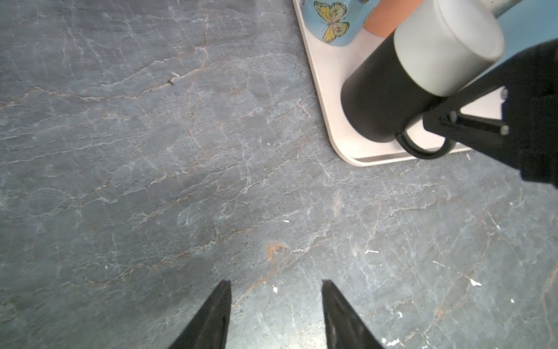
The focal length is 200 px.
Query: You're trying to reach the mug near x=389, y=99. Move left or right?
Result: Easy: right.
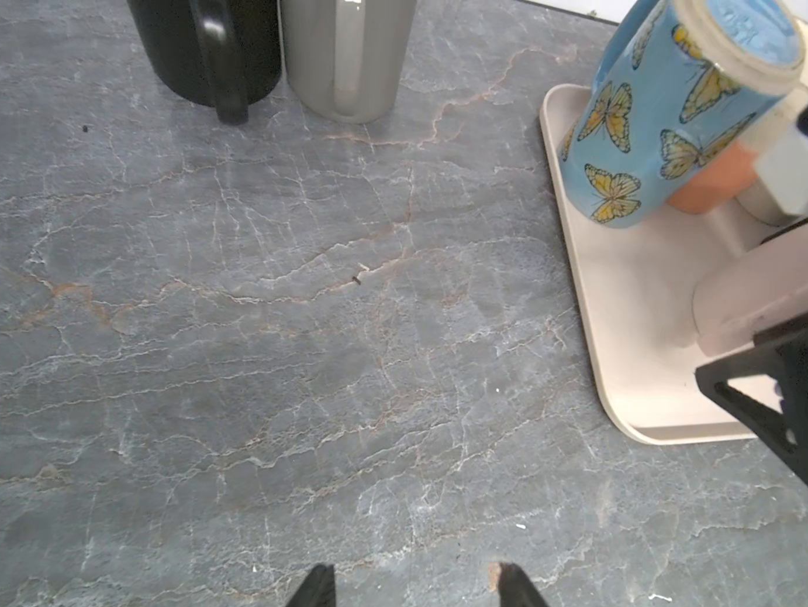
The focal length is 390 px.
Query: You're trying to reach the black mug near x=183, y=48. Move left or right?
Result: Easy: left.
